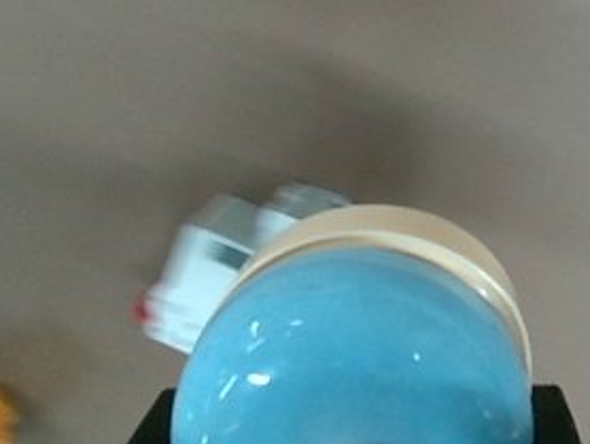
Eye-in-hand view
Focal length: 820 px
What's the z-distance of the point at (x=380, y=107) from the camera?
28.1 centimetres

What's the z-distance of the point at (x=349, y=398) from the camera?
11.8 centimetres

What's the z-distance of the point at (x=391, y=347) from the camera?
11.9 centimetres

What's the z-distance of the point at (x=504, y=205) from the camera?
28.2 centimetres

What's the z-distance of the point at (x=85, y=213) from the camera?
32.2 centimetres

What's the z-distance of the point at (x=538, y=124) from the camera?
27.0 centimetres

